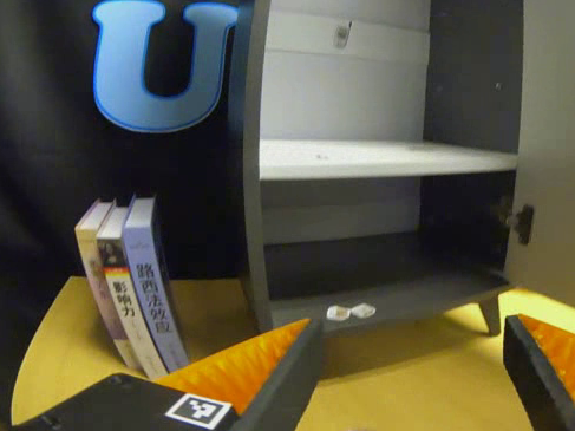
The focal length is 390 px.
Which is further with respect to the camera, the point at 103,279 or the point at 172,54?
the point at 172,54

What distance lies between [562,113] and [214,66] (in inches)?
24.39

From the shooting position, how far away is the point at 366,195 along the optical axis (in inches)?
26.14

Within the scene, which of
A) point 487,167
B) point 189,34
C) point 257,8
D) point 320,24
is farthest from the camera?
point 189,34

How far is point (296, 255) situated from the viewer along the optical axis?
0.615 meters

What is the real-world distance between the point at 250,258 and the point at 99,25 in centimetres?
61.7

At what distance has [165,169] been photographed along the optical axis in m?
0.727

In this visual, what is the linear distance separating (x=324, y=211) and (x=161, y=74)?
43.0 cm

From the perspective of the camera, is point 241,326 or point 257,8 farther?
point 241,326

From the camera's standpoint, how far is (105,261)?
410 millimetres

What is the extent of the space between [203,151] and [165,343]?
1.385 feet

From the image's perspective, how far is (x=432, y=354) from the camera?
530 mm

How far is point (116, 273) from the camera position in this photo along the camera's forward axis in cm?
41.7

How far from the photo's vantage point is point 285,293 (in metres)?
0.500

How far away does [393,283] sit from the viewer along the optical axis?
1.672 feet

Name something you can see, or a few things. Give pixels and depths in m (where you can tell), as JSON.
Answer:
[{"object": "grey cabinet", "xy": [379, 158]}, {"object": "wooden table", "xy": [439, 411], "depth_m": 0.414}]

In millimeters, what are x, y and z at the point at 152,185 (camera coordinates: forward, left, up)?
(731, 274, 53)

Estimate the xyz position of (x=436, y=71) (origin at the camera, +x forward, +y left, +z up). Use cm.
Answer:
(57.5, -25.2, 28.5)
